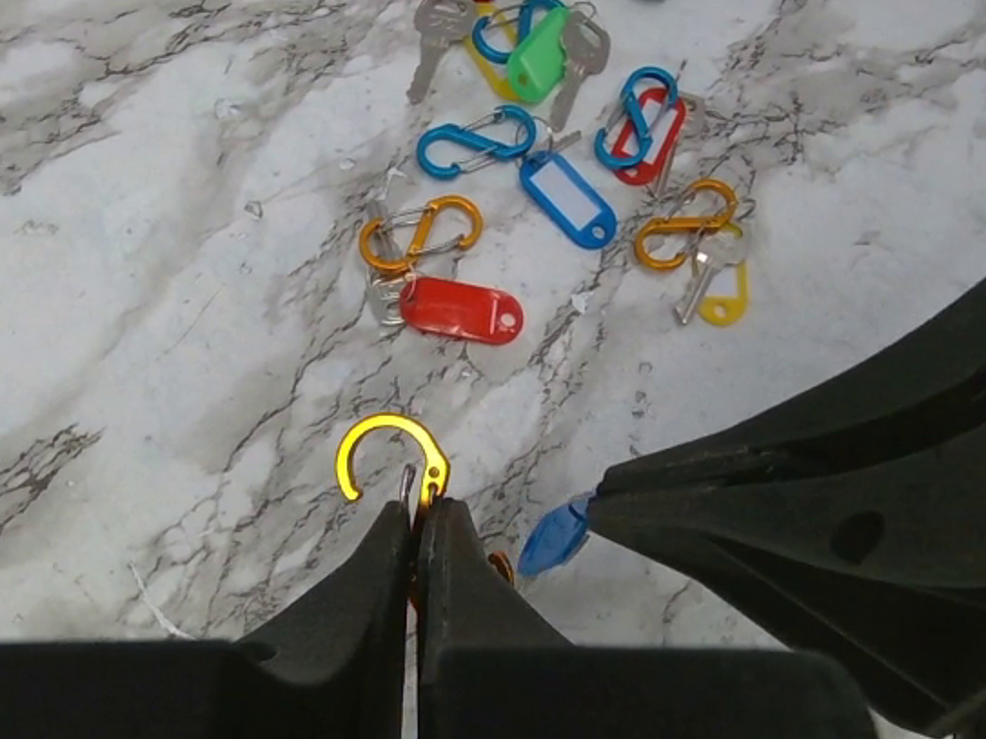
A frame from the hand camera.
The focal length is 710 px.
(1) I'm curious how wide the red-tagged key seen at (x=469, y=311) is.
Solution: 0.021 m
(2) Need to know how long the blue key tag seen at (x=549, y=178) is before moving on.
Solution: 0.048 m
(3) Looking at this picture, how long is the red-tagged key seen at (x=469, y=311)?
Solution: 0.048 m
